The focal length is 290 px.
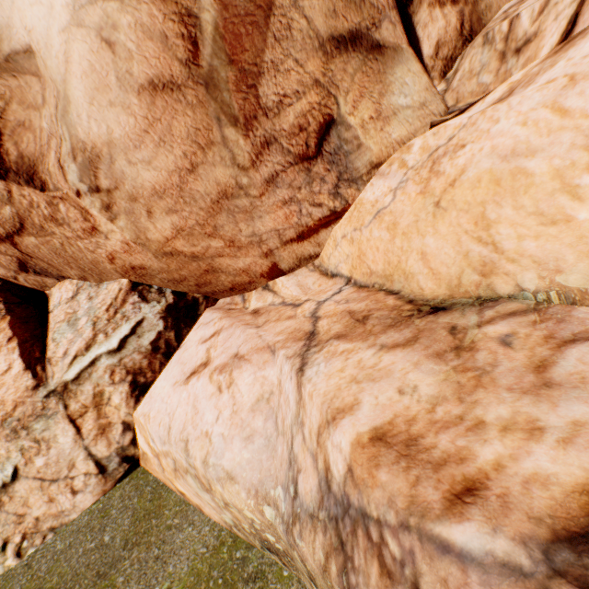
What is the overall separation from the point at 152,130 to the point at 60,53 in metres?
1.63

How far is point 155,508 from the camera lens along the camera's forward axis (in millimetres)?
5668

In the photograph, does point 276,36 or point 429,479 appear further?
point 276,36

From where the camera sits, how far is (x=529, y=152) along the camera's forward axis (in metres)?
3.50

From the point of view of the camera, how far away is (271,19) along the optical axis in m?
5.65

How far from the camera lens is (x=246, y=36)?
532 cm

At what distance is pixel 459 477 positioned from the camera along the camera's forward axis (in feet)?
6.07

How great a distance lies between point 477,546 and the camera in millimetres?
1514

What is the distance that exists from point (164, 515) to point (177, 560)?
0.86 meters

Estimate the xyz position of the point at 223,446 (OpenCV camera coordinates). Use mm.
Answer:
(-1114, 2380, 4602)

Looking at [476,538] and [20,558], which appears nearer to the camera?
[476,538]

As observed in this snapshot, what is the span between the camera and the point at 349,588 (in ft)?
6.87

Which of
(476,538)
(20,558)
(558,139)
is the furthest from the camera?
(20,558)

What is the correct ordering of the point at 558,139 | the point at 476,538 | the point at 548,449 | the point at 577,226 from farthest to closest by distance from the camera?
the point at 558,139
the point at 577,226
the point at 548,449
the point at 476,538

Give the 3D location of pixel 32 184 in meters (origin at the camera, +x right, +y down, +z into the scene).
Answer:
(-4.95, -2.08, 5.57)

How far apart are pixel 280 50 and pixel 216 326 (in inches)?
229

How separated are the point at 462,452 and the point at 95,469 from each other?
7.19 m

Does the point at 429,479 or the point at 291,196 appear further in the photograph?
the point at 291,196

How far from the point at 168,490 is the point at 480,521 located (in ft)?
20.3

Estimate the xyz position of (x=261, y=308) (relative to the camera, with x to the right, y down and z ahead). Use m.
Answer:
(-0.77, 0.34, 6.95)

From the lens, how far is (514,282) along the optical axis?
3.44 metres

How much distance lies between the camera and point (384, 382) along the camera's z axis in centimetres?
299

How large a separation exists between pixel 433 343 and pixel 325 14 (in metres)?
6.63
